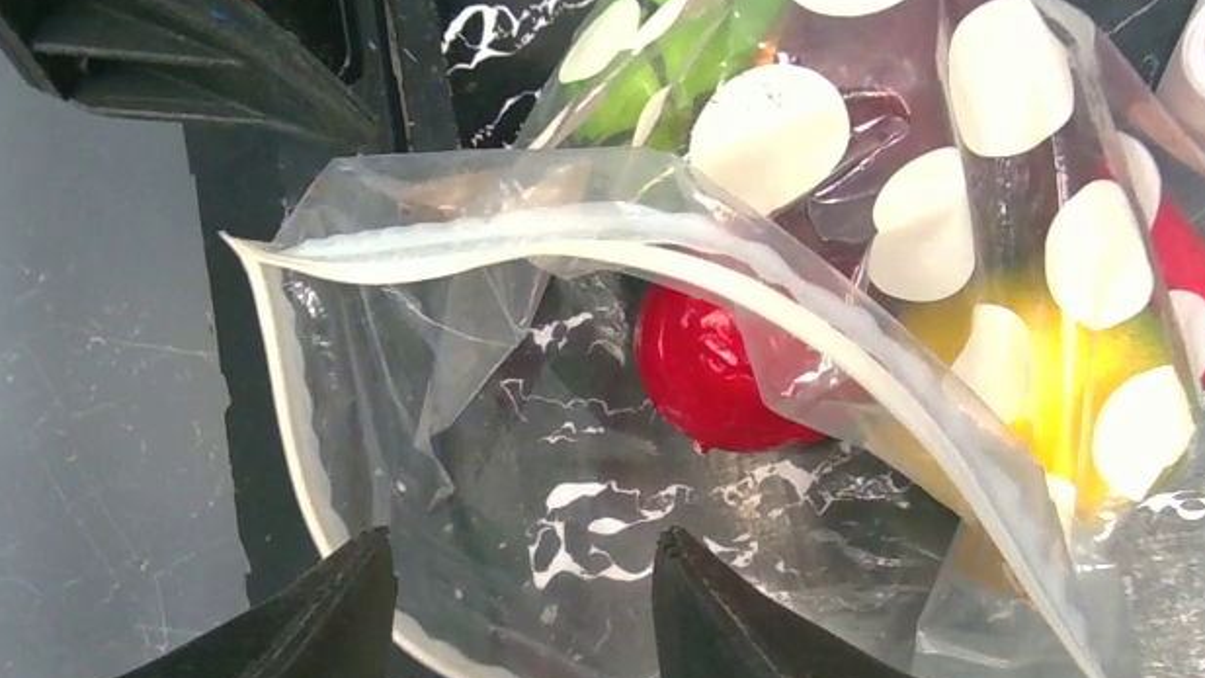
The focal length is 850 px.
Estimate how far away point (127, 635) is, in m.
0.445
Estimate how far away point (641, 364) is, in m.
0.263
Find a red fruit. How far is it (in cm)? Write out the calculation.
Pixel: (688, 344)
Endpoints: (645, 297), (761, 450)
Size in the image = sqrt((761 - 645)^2 + (450 - 297)^2) = 192 px
Actual size ≈ 5.7 cm
Distance = focal length * actual size / size in the image = 850 * 5.7 / 192 = 25.2 cm
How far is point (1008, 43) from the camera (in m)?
0.157
